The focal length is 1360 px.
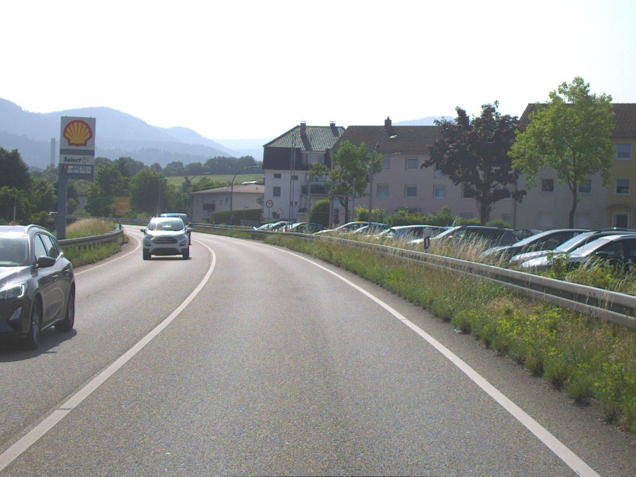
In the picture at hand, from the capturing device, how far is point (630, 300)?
1313 cm

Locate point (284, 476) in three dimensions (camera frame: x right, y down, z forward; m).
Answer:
(-0.20, 1.43, 8.29)

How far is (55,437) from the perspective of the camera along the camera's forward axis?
977 centimetres

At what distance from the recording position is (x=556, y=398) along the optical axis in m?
11.9

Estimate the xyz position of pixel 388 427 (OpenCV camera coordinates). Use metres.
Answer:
(0.53, 1.41, 10.21)

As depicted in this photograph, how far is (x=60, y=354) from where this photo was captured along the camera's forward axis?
15867mm

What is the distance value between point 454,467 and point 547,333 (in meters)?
6.45

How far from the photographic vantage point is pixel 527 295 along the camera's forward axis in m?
19.1

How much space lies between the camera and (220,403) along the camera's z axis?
11.6 meters

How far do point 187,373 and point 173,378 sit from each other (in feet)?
1.32

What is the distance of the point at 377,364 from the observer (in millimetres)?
14801

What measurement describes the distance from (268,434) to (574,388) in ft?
9.52

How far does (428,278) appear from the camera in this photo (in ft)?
86.7

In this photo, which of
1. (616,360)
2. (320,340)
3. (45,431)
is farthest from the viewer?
(320,340)

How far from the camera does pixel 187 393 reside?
40.1 ft

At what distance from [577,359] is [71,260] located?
784cm

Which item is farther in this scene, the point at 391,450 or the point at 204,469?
the point at 391,450

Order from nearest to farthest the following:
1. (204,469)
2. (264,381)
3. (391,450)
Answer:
(204,469)
(391,450)
(264,381)

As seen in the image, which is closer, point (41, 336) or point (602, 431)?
point (602, 431)

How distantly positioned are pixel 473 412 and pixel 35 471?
4.06m

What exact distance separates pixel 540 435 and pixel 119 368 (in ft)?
18.9

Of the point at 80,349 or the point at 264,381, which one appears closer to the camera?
the point at 264,381

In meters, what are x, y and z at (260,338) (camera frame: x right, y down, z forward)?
(-0.77, 1.31, 18.00)
